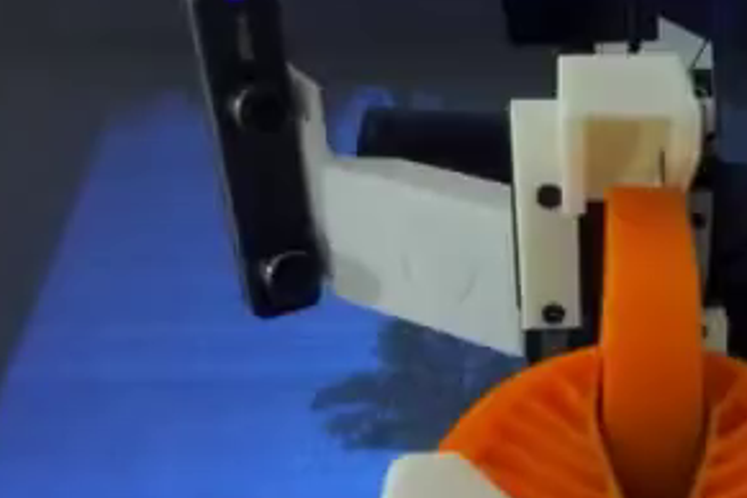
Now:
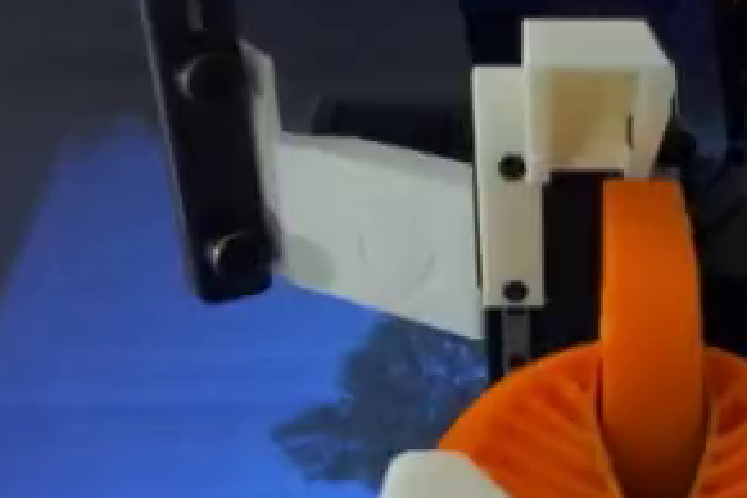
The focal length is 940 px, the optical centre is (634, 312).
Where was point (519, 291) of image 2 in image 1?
[557, 313]
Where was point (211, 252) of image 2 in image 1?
[264, 270]
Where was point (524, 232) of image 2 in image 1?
[562, 258]
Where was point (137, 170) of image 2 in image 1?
[181, 147]
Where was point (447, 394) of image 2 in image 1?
[485, 362]
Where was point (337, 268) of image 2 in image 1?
[383, 285]
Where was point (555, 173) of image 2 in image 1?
[590, 204]
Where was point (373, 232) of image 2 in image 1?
[413, 247]
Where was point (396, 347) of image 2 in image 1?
hidden
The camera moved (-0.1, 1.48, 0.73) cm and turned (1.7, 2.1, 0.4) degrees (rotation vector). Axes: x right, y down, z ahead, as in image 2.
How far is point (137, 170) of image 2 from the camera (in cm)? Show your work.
Match in image 1: (181, 147)
Lens distortion: small
Without the rotation = (181, 147) rotated by (-1.7, -2.1, -0.4) degrees = (139, 176)
Disparity in y = 176 − 170 = 6 px, too small to triangulate
Estimated depth ≈ 259.0 cm
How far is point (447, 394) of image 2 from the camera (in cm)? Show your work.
Match in image 1: (485, 362)
Lens distortion: small
Without the rotation = (485, 362) rotated by (-1.7, -2.1, -0.4) degrees = (450, 392)
Disparity in x = 450 − 447 = 3 px, too small to triangulate
Estimated depth ≈ 234.1 cm
